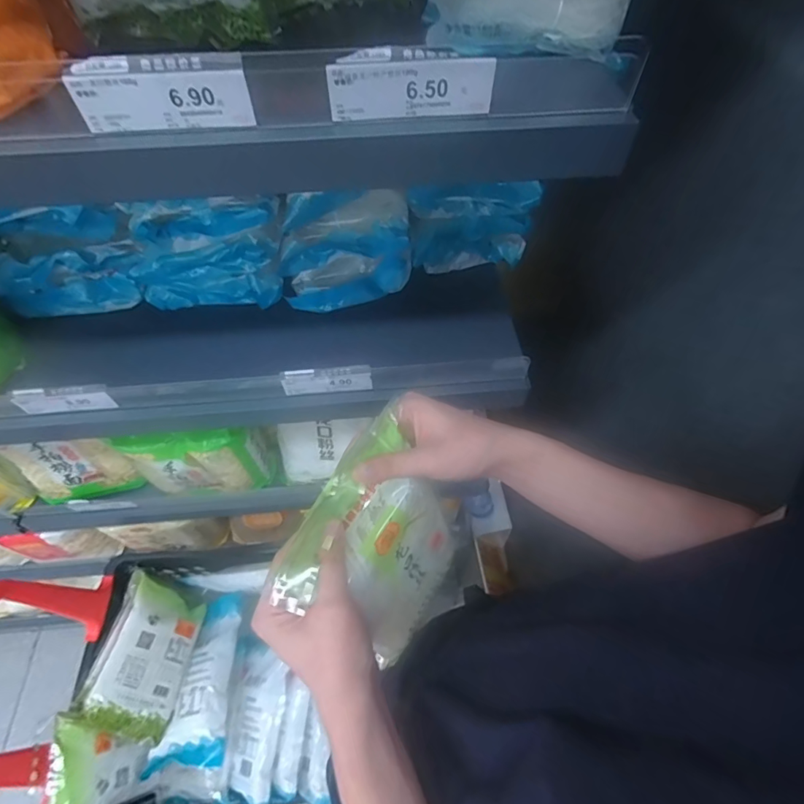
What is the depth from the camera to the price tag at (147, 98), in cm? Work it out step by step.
Edge pixels: (70, 97), (247, 88)
Physical span across the view ≈ 10.3 cm
Span in pixels = √((247 − 70)² + (97 − 88)²) = 177 px
Focal length ≈ 460 px
Distance = focal length × physical span / span in pixels = 460 × 10.3 / 177 = 26.8 cm
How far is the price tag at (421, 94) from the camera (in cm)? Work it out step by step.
Edge pixels: (328, 92), (492, 85)
Physical span across the view ≈ 9.9 cm
Span in pixels = √((492 − 328)² + (92 − 85)²) = 164 px
Distance = focal length × physical span / span in pixels = 460 × 9.9 / 164 = 27.8 cm
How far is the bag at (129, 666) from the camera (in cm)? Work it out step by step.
Edge pixels: (176, 591), (112, 732)
Physical span across the view ≈ 27.0 cm
Span in pixels = √((176 − 112)² + (732 − 591)²) = 155 px
Distance = focal length × physical span / span in pixels = 460 × 27.0 / 155 = 80.1 cm
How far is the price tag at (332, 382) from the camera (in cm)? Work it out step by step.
Edge pixels: (280, 383), (371, 376)
Physical span across the view ≈ 10.5 cm
Span in pixels = √((371 − 280)² + (383 − 376)²) = 91 px
Distance = focal length × physical span / span in pixels = 460 × 10.5 / 91 = 53.1 cm
